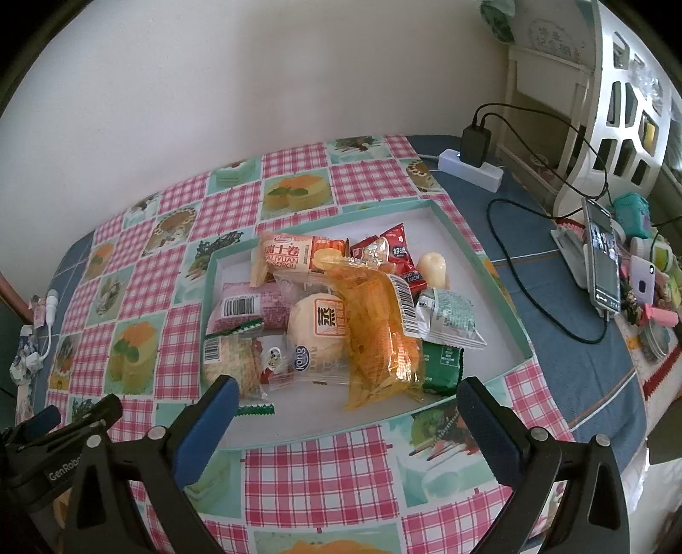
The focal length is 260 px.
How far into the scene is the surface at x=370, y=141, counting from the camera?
Around 45.1 centimeters
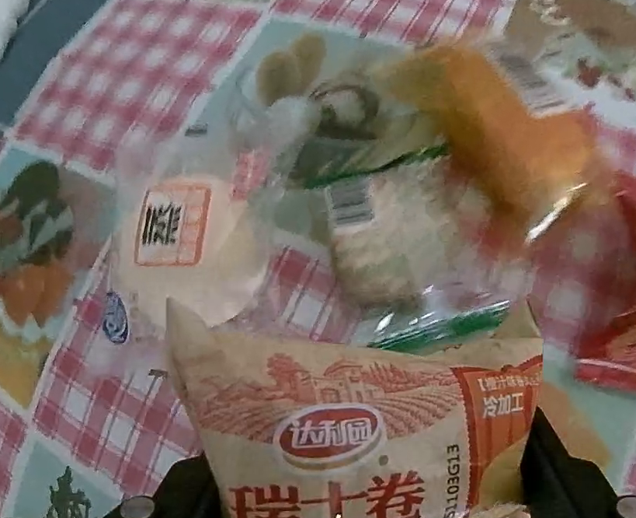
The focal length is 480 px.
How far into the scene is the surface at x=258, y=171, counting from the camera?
Around 16.2 centimeters
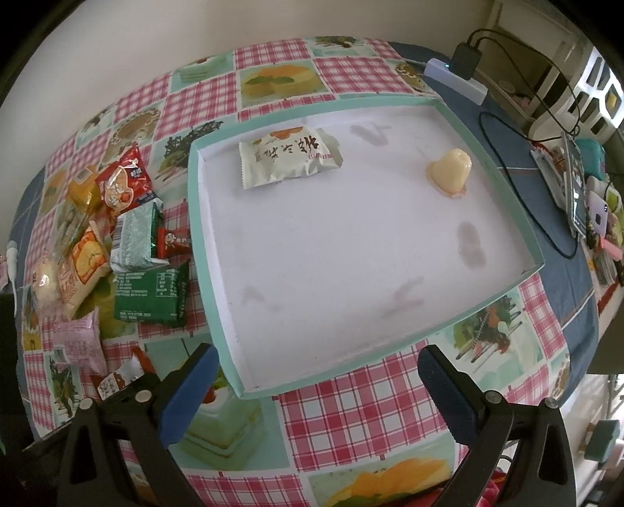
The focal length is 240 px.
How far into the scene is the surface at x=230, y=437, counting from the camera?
Around 14.2 centimeters
